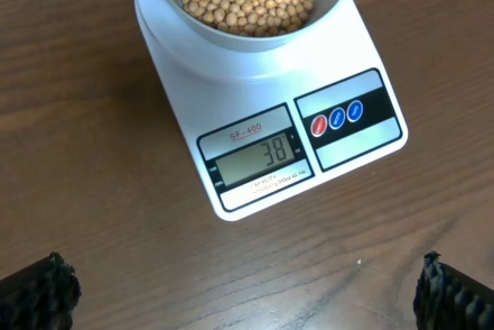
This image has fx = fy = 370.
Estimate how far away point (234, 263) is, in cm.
25.6
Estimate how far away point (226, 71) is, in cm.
23.6
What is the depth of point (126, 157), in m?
0.260
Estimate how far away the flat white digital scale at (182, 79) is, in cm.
26.6
